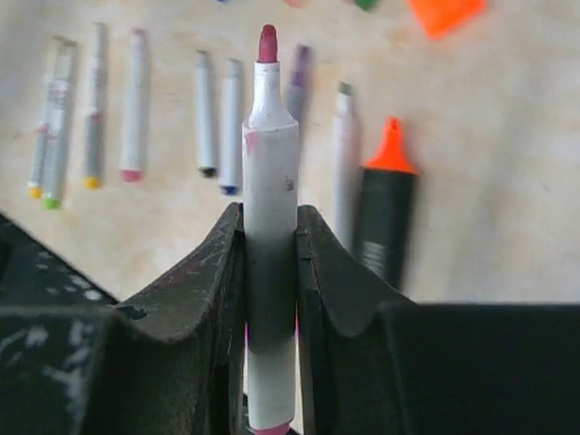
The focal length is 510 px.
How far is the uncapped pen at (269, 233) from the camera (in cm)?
11.7
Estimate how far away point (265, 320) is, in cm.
12.2
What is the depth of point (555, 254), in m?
0.215
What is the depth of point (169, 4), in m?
0.364
